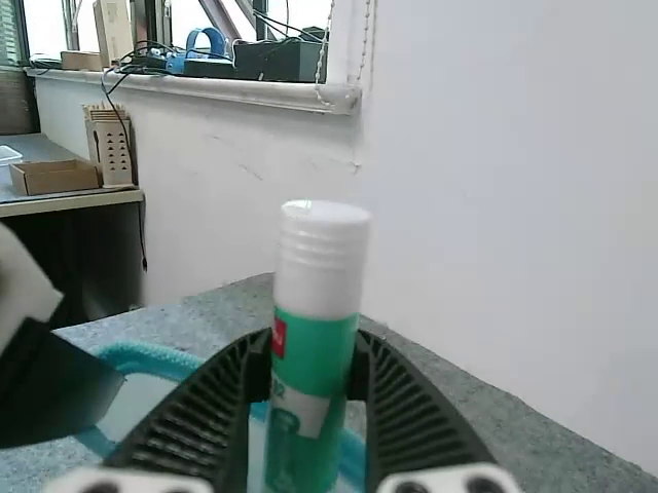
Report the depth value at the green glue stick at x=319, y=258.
10.4 centimeters
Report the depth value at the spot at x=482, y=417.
40.5 centimeters
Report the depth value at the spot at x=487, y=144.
42.5 centimeters
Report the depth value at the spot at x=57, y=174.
105.8 centimeters
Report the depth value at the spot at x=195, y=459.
8.2 centimeters
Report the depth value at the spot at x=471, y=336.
48.0 centimeters
